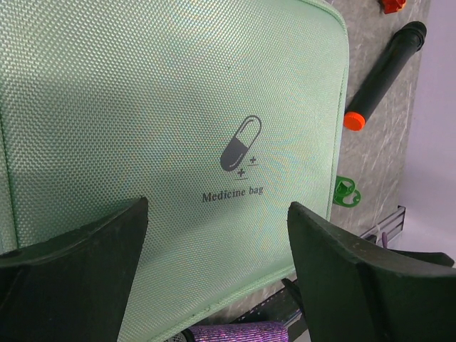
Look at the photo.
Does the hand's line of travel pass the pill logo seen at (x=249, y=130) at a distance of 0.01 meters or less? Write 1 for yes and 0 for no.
0
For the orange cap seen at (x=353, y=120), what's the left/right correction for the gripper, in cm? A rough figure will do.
About 19 centimeters to the right, I think.
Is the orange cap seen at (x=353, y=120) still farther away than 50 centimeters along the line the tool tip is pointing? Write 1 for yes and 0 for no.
0
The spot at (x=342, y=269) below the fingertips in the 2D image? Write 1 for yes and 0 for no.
1.
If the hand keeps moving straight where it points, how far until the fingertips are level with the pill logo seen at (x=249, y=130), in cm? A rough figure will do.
5 centimeters.
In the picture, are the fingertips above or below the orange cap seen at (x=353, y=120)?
The fingertips appear below the orange cap seen at (x=353, y=120) in the picture.
